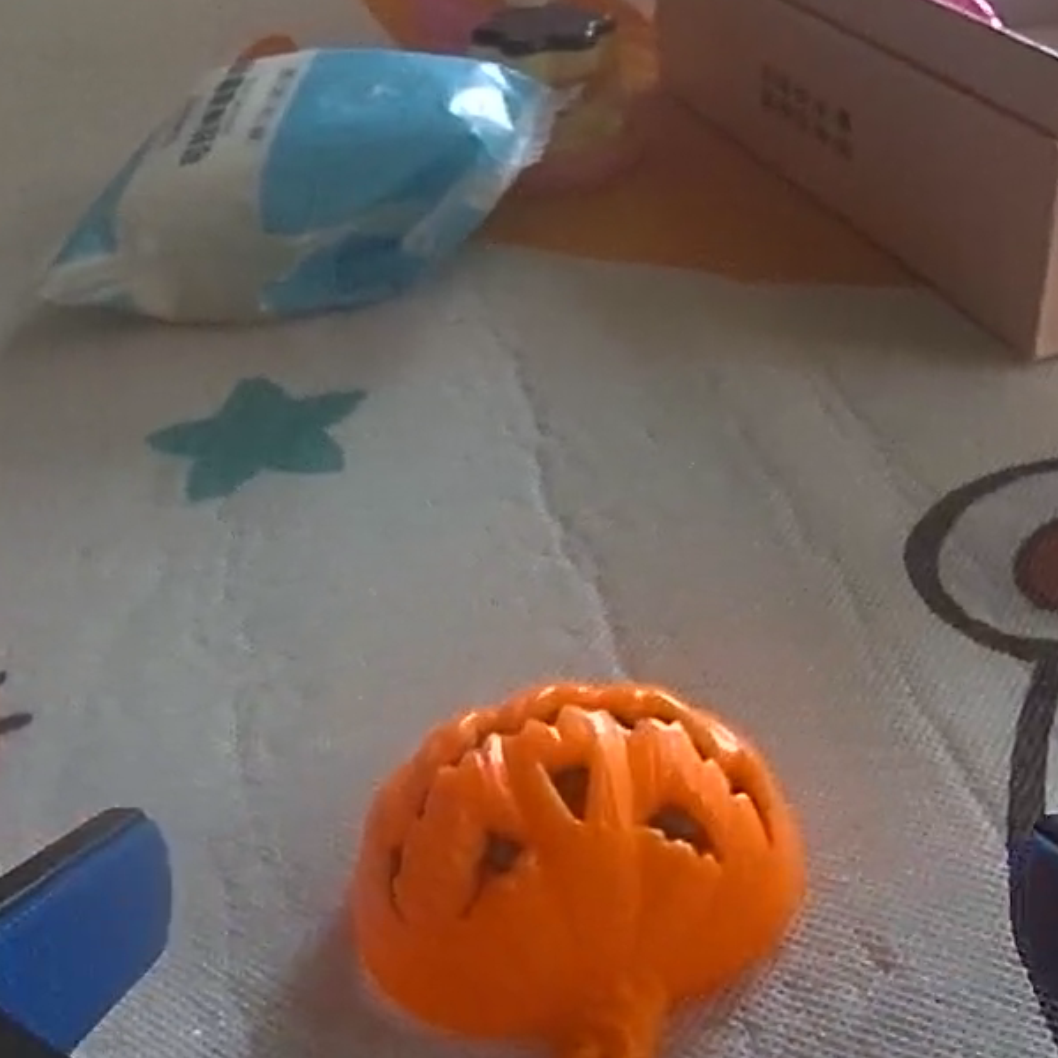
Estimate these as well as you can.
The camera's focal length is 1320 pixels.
Looking at the orange pumpkin toy located at column 583, row 875 and the play mat located at column 760, row 433, the one further back is the play mat.
The orange pumpkin toy located at column 583, row 875 measures 0.054 m across.
